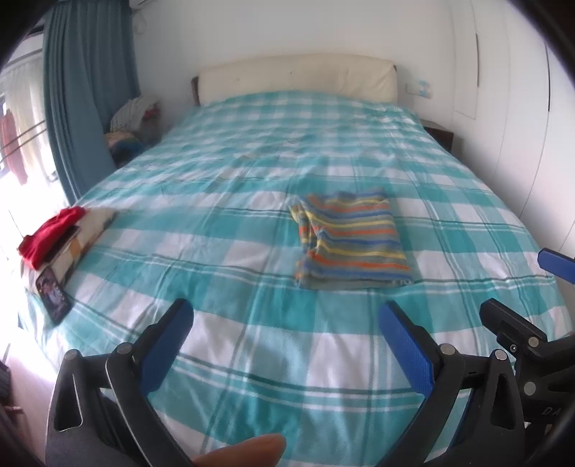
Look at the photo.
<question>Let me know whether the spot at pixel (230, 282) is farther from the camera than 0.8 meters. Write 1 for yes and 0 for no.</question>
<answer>0</answer>
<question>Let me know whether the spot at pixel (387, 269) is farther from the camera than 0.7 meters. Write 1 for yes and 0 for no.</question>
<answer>0</answer>
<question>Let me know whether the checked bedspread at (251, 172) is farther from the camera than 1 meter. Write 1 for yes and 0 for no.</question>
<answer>0</answer>
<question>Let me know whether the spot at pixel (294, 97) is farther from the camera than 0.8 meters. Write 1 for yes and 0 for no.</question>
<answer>1</answer>
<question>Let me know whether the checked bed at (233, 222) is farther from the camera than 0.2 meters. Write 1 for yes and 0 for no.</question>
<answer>1</answer>
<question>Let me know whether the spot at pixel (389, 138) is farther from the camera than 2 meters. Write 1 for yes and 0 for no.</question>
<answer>0</answer>
